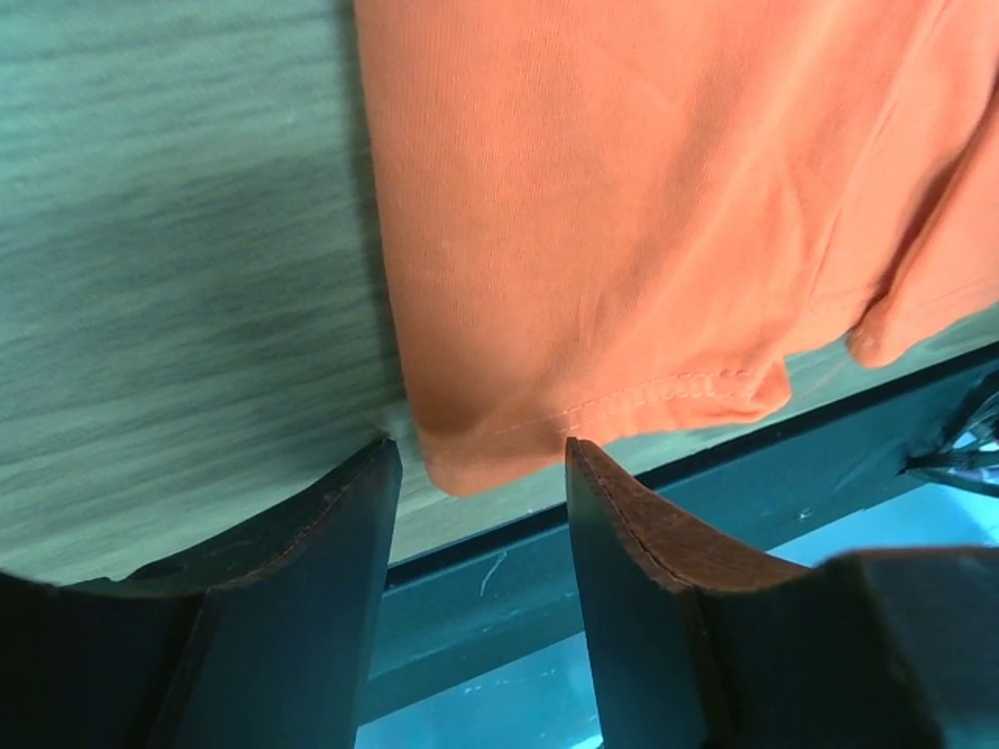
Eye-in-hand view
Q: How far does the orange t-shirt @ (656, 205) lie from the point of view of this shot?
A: Around 12.1 cm.
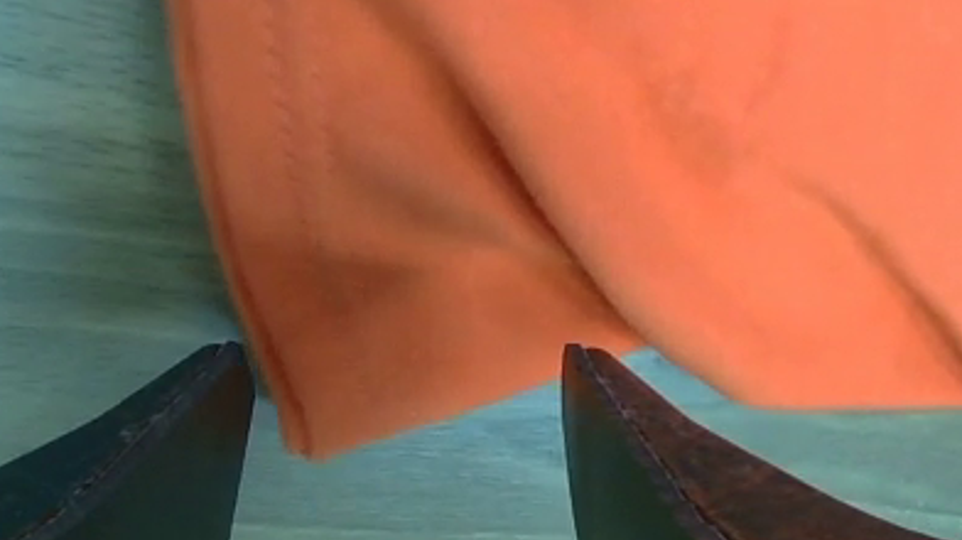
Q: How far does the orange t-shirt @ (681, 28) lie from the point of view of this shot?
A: Around 17.5 cm.
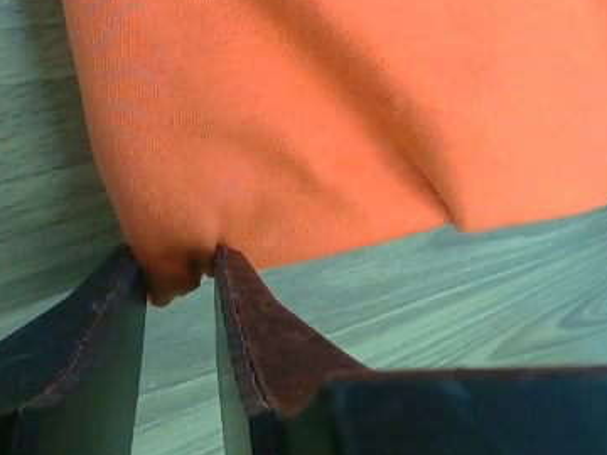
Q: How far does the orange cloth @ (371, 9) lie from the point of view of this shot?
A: Around 13.0 cm.
